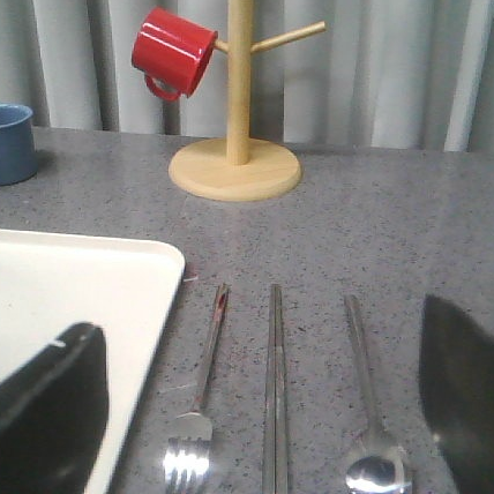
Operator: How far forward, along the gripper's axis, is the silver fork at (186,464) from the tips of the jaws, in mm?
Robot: 142 mm
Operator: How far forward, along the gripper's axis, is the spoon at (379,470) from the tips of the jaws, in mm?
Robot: 145 mm
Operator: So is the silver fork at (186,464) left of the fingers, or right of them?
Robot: Left
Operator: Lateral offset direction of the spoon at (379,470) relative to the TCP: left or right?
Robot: Right
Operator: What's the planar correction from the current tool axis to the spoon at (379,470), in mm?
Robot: 63 mm to the right / 176 mm down
